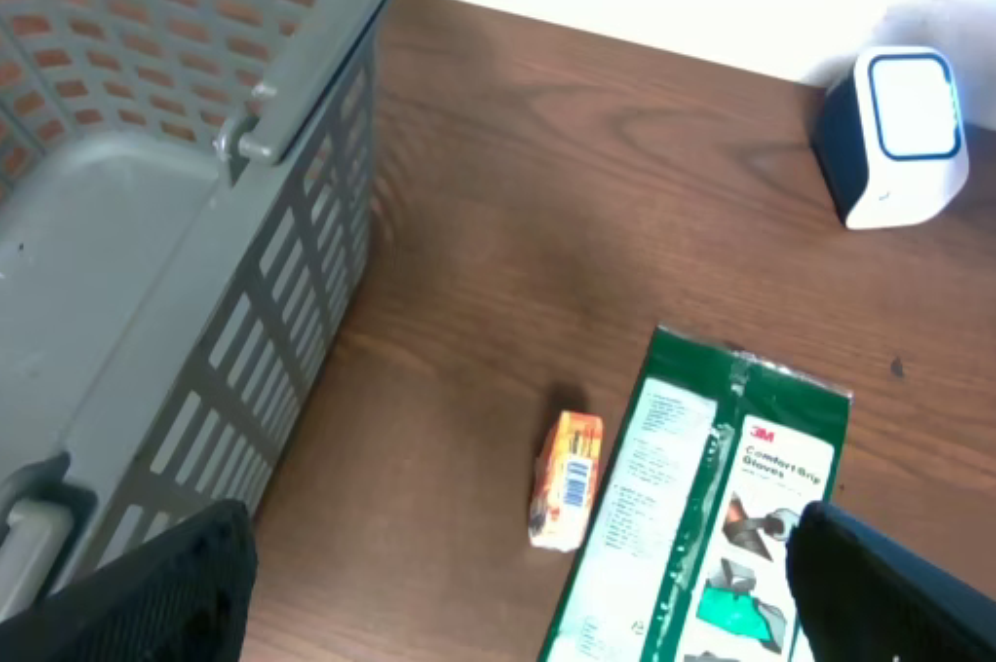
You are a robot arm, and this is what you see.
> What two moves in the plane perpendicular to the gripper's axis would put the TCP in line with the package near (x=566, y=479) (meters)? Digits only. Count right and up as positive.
[0.030, -0.173]
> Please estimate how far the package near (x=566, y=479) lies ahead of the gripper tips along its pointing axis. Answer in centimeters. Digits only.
21.1
